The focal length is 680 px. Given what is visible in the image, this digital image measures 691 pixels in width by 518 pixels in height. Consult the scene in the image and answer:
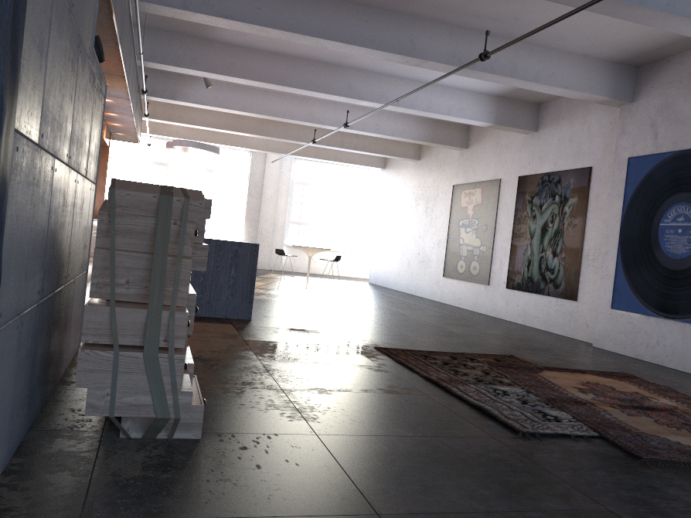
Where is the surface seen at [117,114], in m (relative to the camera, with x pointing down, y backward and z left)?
(-2.27, -10.92, 3.56)

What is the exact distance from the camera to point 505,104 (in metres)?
12.0

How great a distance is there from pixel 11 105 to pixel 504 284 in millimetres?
11480

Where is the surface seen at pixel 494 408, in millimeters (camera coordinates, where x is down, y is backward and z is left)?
(1046, -4732, -1041)

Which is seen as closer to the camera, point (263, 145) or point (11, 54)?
point (11, 54)

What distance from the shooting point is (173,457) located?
3.21 meters

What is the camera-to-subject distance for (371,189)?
23.6 meters

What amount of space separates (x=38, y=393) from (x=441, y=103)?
931 centimetres

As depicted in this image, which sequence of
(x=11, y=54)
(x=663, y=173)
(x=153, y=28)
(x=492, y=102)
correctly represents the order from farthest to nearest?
(x=492, y=102)
(x=153, y=28)
(x=663, y=173)
(x=11, y=54)

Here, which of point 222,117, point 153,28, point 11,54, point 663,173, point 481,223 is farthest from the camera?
point 222,117

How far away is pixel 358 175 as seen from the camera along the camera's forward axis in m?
23.5

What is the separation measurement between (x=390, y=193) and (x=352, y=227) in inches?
155

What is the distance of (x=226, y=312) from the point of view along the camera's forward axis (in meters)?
8.58

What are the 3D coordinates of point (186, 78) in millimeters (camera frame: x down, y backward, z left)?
(-3477, -13387, 3054)

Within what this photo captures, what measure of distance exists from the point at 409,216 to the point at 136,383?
1524cm

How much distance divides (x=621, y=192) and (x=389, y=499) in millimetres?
7691

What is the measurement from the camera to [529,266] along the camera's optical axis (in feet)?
39.3

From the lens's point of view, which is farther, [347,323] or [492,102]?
[492,102]

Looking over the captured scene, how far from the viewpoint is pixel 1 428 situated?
8.98ft

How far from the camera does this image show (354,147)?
681 inches

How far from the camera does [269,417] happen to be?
13.3 feet

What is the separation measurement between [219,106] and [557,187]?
6.67 meters

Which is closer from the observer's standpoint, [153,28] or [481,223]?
[153,28]
